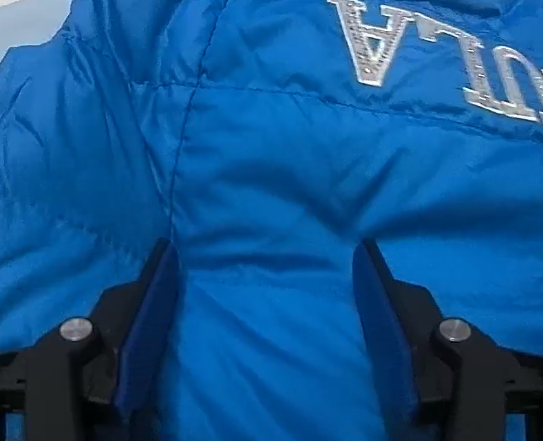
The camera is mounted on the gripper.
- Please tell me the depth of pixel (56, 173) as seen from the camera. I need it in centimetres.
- The camera is 12.6 cm from pixel (56, 173).
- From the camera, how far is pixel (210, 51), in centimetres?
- About 15.6 cm.
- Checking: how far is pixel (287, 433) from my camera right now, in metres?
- 0.112 m or so.
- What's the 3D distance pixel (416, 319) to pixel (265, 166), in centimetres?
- About 7.5 cm, straight-line.
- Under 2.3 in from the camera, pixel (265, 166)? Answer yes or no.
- No.
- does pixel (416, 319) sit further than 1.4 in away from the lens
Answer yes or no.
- Yes.
